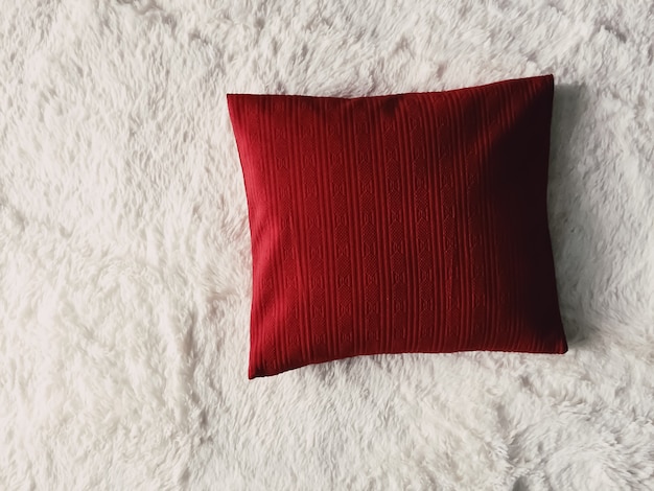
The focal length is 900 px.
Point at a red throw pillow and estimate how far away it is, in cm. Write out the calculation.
Pixel: (397, 223)
Endpoints: (253, 235), (544, 213)
Size in pixels = √((544 − 253)² + (235 − 213)²) = 292 px
Real size ≈ 40.0 cm
Depth = focal length × real size / size in pixels = 900 × 40.0 / 292 = 123.3 cm
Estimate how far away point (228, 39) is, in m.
1.323
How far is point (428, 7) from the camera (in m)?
1.310
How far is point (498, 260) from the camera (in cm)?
122.8
